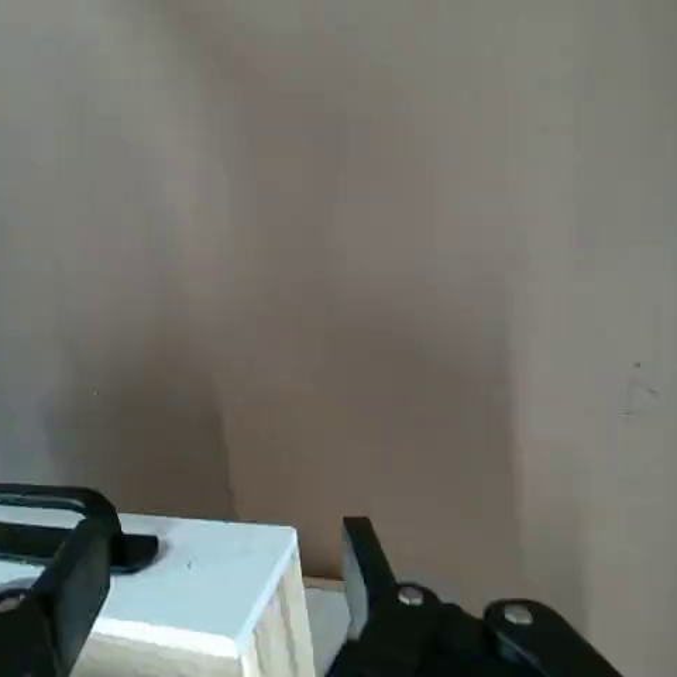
| fingertip-to-thin black metal bar handle @ (76, 499) distance | 15.0 cm. |
